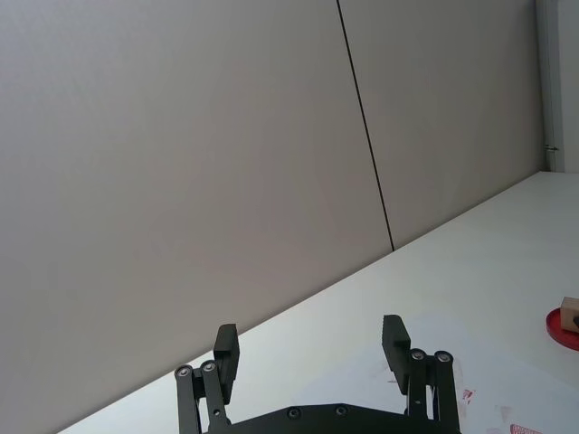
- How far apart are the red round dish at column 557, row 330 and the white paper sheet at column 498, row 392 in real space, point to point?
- 3.8 inches
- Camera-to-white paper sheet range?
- 12.9 inches
